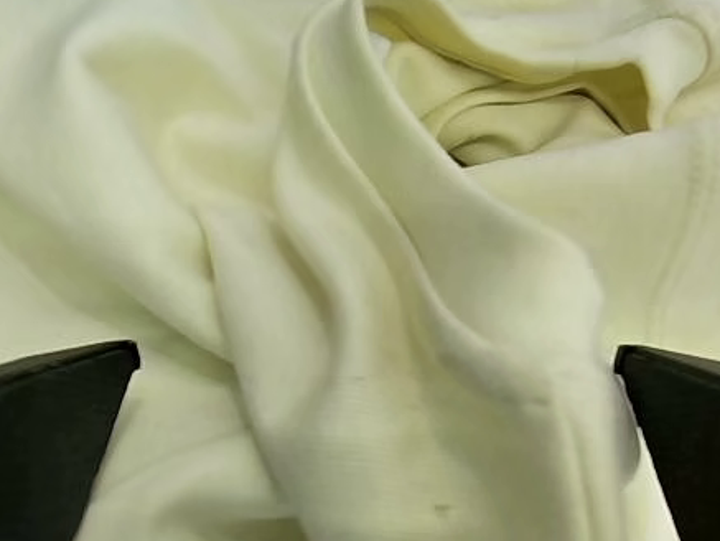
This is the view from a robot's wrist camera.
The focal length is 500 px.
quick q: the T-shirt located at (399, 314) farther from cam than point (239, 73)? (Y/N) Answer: N
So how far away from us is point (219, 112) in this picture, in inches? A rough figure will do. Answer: 5 in
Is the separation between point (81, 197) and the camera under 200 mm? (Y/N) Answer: Y
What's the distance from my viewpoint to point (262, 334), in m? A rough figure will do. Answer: 0.09 m
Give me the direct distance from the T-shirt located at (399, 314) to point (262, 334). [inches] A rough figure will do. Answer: 1 in
